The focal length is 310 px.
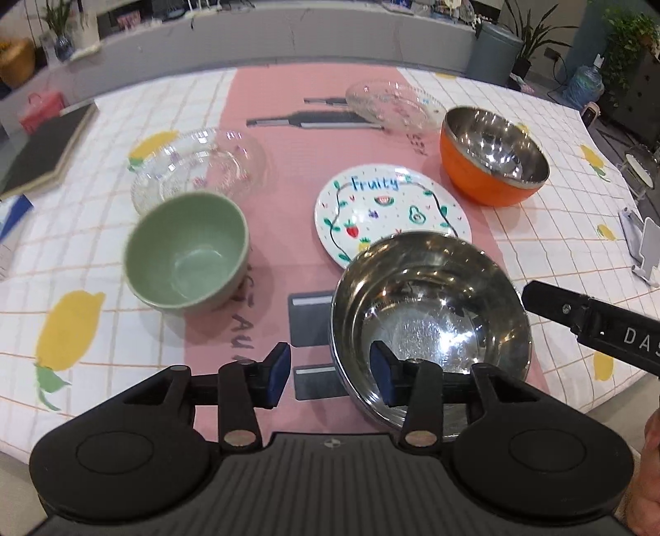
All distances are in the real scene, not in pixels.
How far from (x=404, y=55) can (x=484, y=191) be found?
1558mm

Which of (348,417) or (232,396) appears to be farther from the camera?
(348,417)

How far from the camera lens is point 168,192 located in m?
0.29

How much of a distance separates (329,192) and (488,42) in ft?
5.30

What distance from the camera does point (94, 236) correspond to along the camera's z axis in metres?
0.26

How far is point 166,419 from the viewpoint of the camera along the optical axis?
0.197 feet

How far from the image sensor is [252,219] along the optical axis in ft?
0.92

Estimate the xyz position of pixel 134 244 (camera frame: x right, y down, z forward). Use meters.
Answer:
(-0.152, -0.023, 0.202)

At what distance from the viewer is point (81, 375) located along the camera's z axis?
19.3cm

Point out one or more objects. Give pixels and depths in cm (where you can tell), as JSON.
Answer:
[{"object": "green bowl", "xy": [188, 254], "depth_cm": 24.5}, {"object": "glass plate", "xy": [198, 165]}, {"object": "steel bowl", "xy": [429, 322]}, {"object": "orange bowl", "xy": [493, 155], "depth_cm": 30.8}, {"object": "fruit-painted plate", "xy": [392, 210], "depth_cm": 29.3}]

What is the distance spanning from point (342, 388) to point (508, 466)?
177mm

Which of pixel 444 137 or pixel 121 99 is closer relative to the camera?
pixel 444 137

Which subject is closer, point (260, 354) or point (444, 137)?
point (260, 354)

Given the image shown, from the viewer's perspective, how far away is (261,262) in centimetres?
26.0

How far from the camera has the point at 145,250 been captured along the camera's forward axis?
0.21m

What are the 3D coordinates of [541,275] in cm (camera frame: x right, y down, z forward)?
(22.9, 0.0, 28.0)

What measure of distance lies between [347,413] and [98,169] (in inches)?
16.44

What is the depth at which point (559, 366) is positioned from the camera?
9.08 inches
